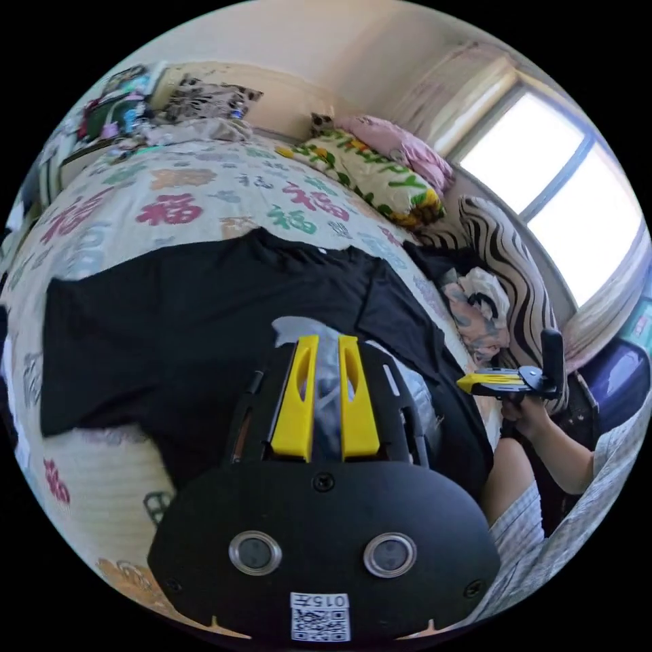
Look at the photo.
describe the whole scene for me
it's a fisheye view of a bedroom, with a t-shirt spread out on a bed covered in a sheet with chinese characters. pillows and bedding sit along the far side near a bright window. a gripper is in the foreground, and a person at the right is holding another one.
depth from camera for the surface at [414, 358]
32.6 cm
Distance of the surface at [441, 447] from the lens?
26.3 cm
Give me the range from the camera to the floral pillow located at [367, 176].
79.3 cm
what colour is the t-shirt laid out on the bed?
it's black
Is it the surface at [219, 203] or the surface at [461, 324] that's closer to the camera?
the surface at [219, 203]
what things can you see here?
there's a bed with a patterned sheet, a t-shirt, some pillows, a window, a person's arm and leg, and grippers.
